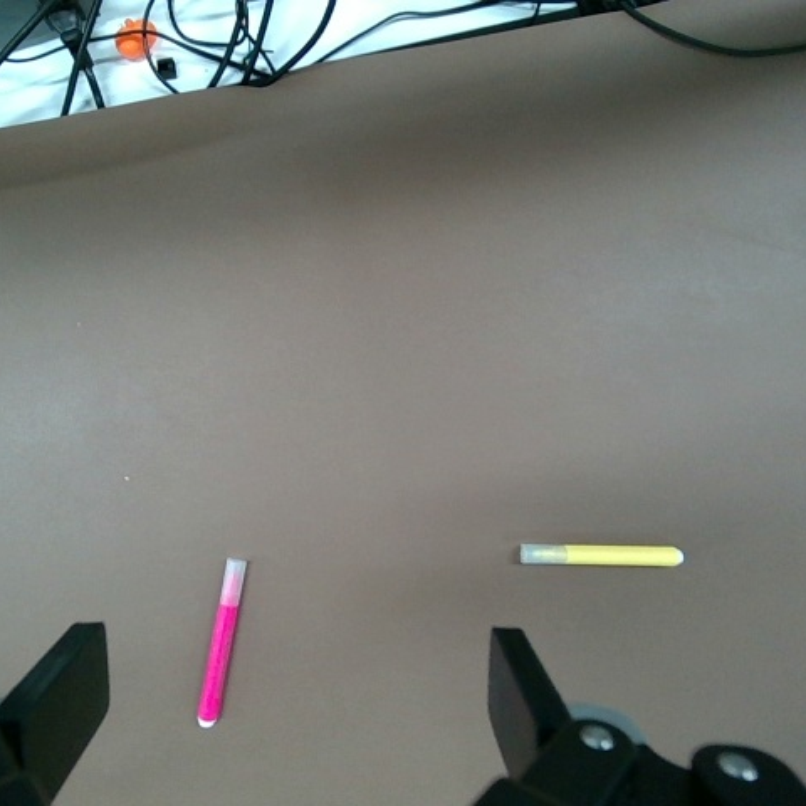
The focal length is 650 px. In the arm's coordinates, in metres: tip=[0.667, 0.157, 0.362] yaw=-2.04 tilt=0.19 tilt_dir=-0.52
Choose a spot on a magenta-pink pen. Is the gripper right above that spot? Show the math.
Magenta-pink pen: at (212, 697)
Going straight down, the gripper lands at: (327, 511)
Offset right in the image ≈ -0.093 m
Offset up in the image ≈ -0.146 m
Image right, in the arm's axes = (cos(yaw), sin(yaw)) = (cos(-2.04), sin(-2.04)) = (-0.452, -0.892)
Image up, in the arm's axes = (-sin(yaw), cos(yaw)) = (0.892, -0.452)
Move = offset right × image right + offset up × image up = -0.093 × (-0.452, -0.892) + (-0.146) × (0.892, -0.452) = (-0.088, 0.149) m
New position = tip + move = (0.667, 0.157) + (-0.088, 0.149) = (0.579, 0.306) m
Length of the move = √((-0.088)² + 0.149²) = 0.173 m
Lined up (within 0.02 m)? 0.173 ≥ 0.02, so no
